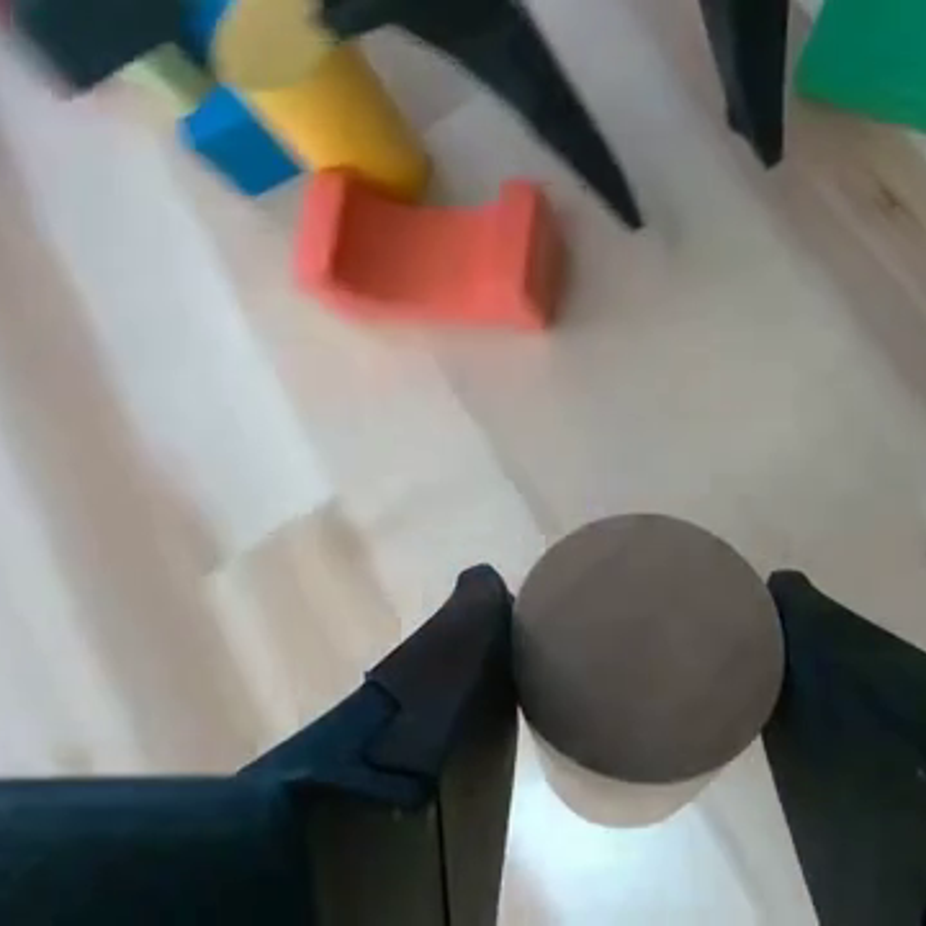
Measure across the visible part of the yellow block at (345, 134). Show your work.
True size ≈ 2.7 cm
Edges: (303, 163), (393, 102)
Size in the image = √((393 − 303)² + (163 − 102)²) = 109 px
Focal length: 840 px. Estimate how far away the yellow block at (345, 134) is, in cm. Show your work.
Depth = focal length × true size ÷ size in the image = 840 × 2.7 ÷ 109 = 20.8 cm
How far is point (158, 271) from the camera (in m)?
0.248
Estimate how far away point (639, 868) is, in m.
0.195
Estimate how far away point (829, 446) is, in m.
0.203
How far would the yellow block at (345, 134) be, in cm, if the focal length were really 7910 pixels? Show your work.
Depth = focal length × true size ÷ size in the image = 7910 × 2.7 ÷ 109 = 195.9 cm
